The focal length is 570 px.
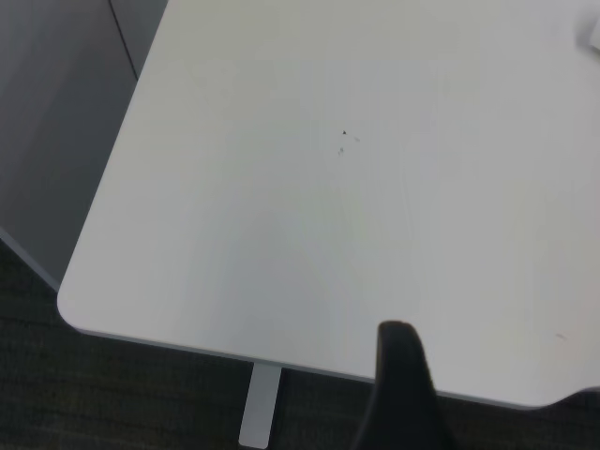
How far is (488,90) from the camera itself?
594 mm

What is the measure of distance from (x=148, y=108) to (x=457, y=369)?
15.17 inches

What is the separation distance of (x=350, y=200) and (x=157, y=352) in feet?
3.281

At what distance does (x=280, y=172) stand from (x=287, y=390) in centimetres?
91.2

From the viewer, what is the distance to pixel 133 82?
1139 millimetres

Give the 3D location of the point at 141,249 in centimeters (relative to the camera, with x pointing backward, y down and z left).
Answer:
(-51.3, 1.6, 14.7)

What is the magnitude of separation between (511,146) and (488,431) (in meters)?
0.949

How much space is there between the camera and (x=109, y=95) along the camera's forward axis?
3.502 ft

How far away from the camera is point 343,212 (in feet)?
1.742

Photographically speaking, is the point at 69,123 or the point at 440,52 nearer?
the point at 440,52

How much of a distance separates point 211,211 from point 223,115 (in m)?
0.110

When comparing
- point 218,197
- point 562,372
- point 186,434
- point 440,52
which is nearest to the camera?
point 562,372

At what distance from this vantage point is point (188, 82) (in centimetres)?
59.9

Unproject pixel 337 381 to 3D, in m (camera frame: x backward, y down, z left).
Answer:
(-1.366, 0.355, -0.075)

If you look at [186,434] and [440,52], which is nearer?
[440,52]

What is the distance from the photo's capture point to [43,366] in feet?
4.529

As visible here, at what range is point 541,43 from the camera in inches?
24.49

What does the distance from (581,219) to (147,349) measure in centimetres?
111.7

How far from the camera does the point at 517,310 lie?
0.489 metres

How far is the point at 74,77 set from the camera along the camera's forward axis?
3.112 feet

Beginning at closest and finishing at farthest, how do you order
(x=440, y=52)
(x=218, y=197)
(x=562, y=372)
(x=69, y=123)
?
1. (x=562, y=372)
2. (x=218, y=197)
3. (x=440, y=52)
4. (x=69, y=123)

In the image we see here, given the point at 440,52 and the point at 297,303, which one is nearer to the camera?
the point at 297,303

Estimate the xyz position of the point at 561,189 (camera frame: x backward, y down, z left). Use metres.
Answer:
(-0.542, -0.039, -0.238)
